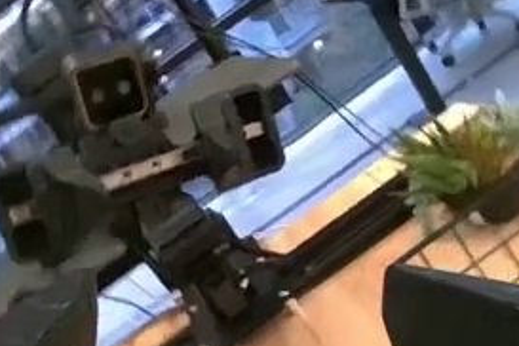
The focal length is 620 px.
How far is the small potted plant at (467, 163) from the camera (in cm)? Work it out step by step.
Physical size ≈ 9.0 cm
Edge pixels: (464, 209), (471, 115)
Apparent size = sqrt((471 - 464)^2 + (209 - 115)^2) = 94 px
Distance = focal length * physical size / apparent size = 620 * 9.0 / 94 = 59.4 cm
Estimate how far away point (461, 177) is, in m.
0.547
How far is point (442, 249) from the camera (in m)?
0.585
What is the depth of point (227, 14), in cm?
359.9
